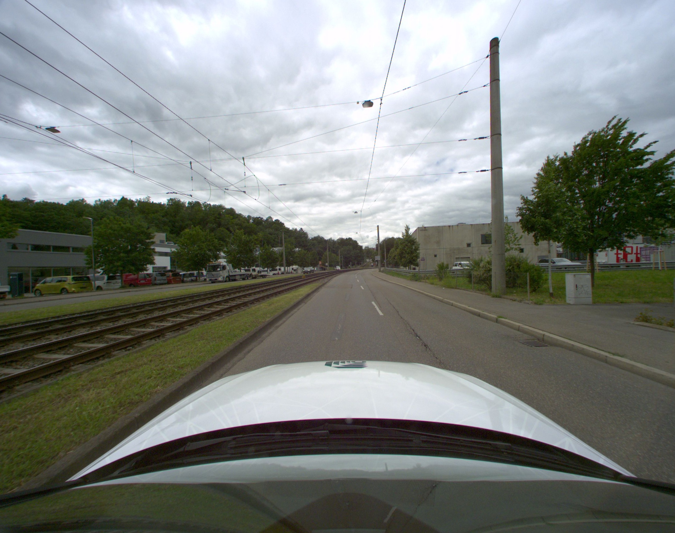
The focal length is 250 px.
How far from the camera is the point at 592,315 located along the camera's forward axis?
6.66m

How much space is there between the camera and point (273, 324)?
6.59 m

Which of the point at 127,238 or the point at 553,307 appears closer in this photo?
the point at 553,307

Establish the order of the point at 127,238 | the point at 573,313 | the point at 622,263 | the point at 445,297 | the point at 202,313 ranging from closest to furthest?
the point at 573,313, the point at 202,313, the point at 445,297, the point at 622,263, the point at 127,238

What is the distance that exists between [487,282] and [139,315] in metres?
15.9

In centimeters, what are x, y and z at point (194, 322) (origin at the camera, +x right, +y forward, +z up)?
(-427, 729, -162)

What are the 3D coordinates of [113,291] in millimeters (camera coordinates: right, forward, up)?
(-21465, 23663, -2411)

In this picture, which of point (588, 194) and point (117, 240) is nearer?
point (588, 194)

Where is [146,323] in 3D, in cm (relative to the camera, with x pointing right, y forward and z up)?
(-571, 737, -167)

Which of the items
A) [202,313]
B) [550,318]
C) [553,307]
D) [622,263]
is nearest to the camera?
[550,318]

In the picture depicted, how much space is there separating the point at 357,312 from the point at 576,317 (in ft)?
19.1

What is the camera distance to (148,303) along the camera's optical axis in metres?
11.3

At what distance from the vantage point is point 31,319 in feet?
26.2

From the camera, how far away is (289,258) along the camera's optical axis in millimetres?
70077

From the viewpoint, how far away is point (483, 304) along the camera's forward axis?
9.08 m

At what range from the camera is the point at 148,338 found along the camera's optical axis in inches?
220

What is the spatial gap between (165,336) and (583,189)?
22196mm

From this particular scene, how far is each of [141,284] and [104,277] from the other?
3725mm

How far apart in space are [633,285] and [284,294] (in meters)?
18.9

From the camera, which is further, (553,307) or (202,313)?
(202,313)

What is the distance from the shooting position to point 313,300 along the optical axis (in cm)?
1155

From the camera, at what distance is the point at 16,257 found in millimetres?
27801

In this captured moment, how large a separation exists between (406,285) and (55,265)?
1652 inches
